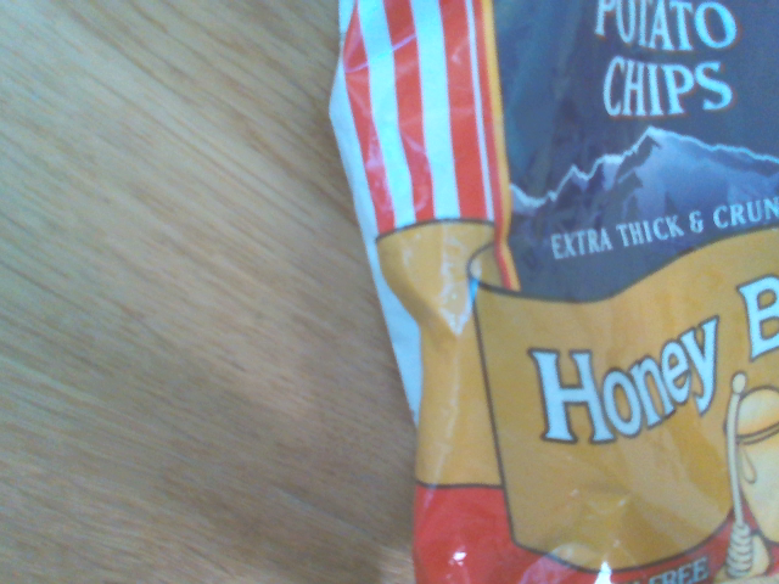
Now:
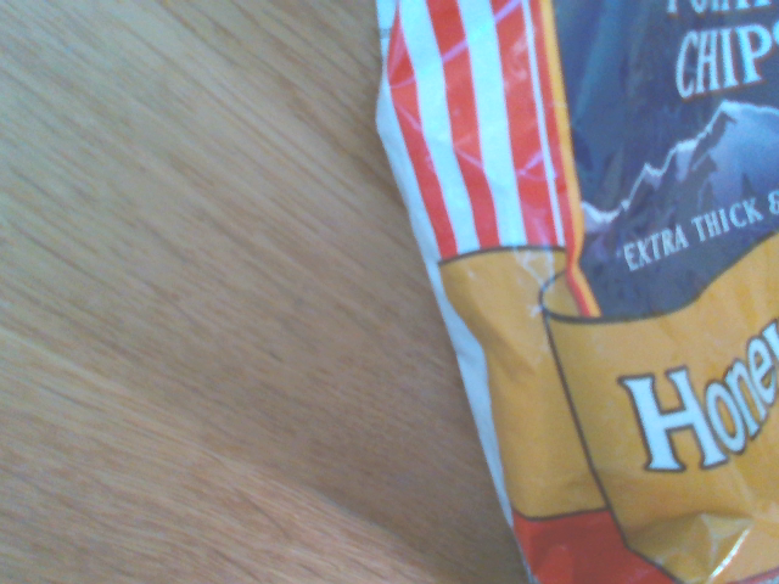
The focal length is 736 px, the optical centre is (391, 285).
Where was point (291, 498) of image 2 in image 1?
[258, 497]
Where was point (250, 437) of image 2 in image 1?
[216, 441]
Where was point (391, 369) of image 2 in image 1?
[350, 375]
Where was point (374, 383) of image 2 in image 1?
[334, 389]
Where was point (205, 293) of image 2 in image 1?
[169, 311]
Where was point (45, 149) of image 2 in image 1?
[18, 186]
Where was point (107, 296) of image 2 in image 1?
[79, 316]
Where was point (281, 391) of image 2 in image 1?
[245, 398]
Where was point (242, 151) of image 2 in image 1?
[200, 180]
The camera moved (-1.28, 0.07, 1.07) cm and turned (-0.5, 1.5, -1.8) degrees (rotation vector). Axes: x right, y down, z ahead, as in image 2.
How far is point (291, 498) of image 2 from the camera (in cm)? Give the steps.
Match in image 1: (258, 497)
Lens distortion: small
Corrected for the turn = (258, 497) rotated by (0.5, -1.5, 1.8) degrees = (232, 487)
Disparity in x = 232 − 291 = -59 px
Pixels from centre = 232 − 391 = -159 px
Depth = (focal length × move right − pixels from centre × move ahead) ÷ disparity = (736 × (-1.28) − (-159) × 1.07) ÷ (-59) = (-942.08 − (-170.13)) ÷ (-59) = -771.95 ÷ (-59) = 13.1 cm
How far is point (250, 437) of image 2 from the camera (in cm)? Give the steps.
Match in image 1: (216, 441)
Lens distortion: small
Corrected for the turn = (216, 441) rotated by (0.5, -1.5, 1.8) degrees = (191, 429)
Disparity in x = 191 − 250 = -59 px
Pixels from centre = 191 − 391 = -200 px
Depth = (focal length × move right − pixels from centre × move ahead) ÷ disparity = (736 × (-1.28) − (-200) × 1.07) ÷ (-59) = (-942.08 − (-214)) ÷ (-59) = -728.08 ÷ (-59) = 12.3 cm
